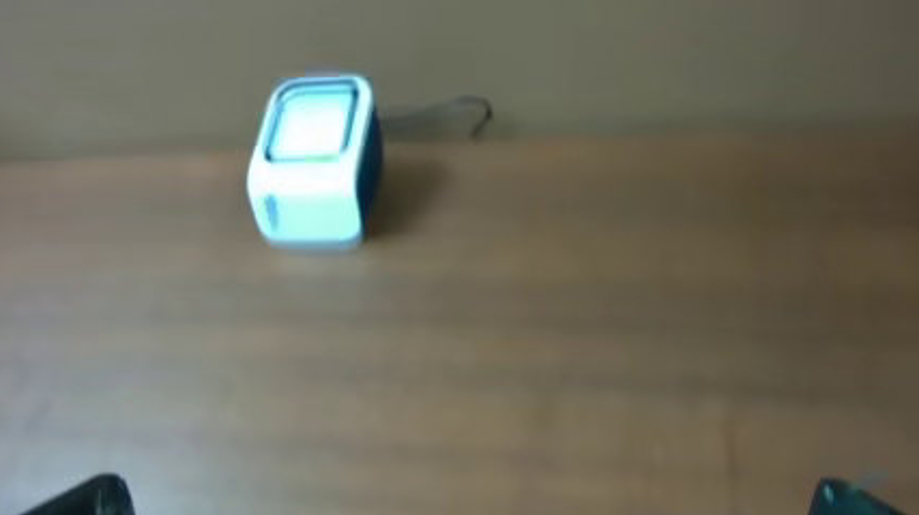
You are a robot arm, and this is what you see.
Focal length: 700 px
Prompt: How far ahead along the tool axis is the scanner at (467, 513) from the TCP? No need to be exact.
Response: Something like 0.21 meters.

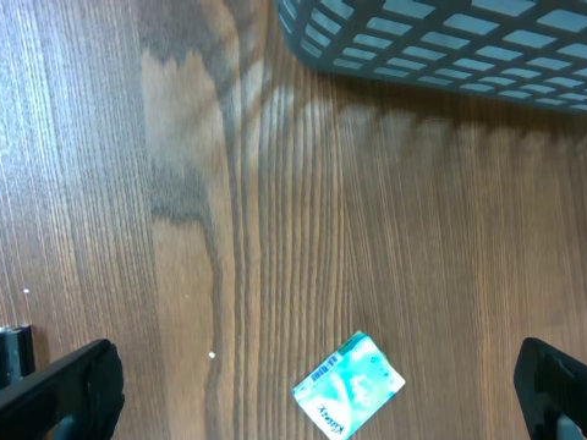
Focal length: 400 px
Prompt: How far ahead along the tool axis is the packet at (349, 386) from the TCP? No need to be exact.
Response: Something like 0.15 meters.

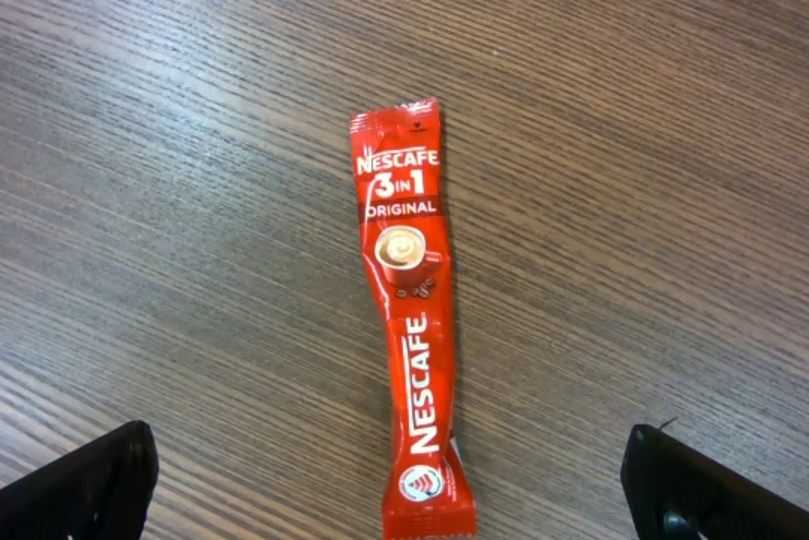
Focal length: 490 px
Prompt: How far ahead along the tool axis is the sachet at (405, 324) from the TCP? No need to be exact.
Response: Something like 0.08 meters.

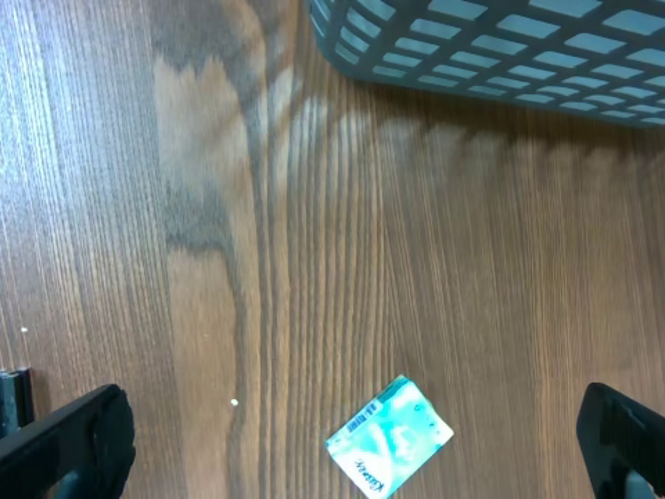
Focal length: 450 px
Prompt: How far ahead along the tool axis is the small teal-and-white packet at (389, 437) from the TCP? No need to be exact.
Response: Something like 0.15 meters.

